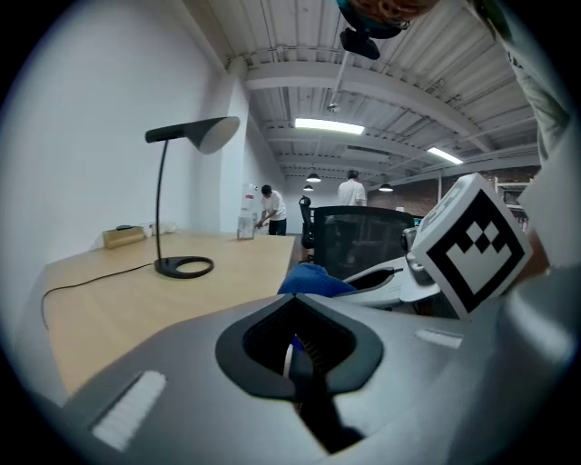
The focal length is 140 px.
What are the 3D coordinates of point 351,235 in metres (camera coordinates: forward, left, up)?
(0.547, -0.251, -0.027)

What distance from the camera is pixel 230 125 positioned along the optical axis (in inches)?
13.21

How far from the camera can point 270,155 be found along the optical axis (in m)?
3.96

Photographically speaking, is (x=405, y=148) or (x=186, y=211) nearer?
(x=186, y=211)

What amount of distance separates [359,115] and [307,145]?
1.94 meters

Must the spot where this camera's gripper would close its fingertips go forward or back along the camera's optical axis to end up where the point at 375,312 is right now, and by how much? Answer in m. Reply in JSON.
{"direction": "back", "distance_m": 0.043}

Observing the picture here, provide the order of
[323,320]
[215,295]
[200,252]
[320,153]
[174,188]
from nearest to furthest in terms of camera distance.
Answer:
[323,320], [215,295], [200,252], [174,188], [320,153]

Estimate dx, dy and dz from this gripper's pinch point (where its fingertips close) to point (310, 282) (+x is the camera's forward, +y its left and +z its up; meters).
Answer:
(0.047, -0.015, -0.011)

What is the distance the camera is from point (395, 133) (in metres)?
2.62

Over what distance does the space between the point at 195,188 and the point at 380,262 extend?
63.34 inches

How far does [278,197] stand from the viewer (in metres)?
2.29

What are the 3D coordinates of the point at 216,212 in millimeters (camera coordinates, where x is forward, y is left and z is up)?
(1269, 756, 172)

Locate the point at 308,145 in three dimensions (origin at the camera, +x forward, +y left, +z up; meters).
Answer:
(3.949, -0.517, 2.655)

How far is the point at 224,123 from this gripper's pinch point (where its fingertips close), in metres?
0.45

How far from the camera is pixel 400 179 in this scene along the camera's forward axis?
171.88 inches

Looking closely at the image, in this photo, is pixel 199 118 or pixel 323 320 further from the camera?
pixel 199 118

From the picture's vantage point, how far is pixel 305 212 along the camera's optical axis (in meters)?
2.17

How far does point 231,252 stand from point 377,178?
18.654 feet

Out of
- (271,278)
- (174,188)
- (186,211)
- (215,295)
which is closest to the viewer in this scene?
(215,295)

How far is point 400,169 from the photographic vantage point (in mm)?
4170

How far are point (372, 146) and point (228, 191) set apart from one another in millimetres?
3805

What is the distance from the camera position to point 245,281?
35.5cm

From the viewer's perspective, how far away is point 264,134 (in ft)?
9.76

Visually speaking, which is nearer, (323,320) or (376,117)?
(323,320)

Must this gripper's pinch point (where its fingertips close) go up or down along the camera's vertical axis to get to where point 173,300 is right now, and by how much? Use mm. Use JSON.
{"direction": "down", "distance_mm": 104}

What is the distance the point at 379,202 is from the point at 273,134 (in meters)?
4.68

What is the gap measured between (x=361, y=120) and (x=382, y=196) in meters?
3.54
